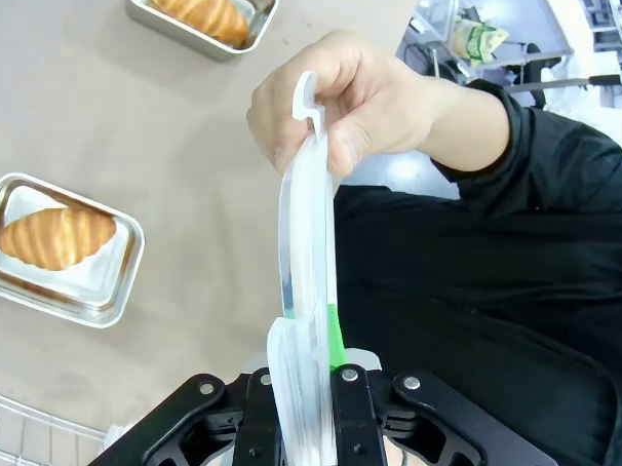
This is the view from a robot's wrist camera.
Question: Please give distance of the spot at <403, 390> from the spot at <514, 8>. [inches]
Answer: 107.0

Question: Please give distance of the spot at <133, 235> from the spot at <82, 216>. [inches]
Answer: 2.7

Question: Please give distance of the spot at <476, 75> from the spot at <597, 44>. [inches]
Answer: 153.9

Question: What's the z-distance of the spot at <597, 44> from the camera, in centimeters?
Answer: 373.3

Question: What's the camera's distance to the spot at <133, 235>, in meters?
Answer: 0.407

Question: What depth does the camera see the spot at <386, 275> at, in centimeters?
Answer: 53.1

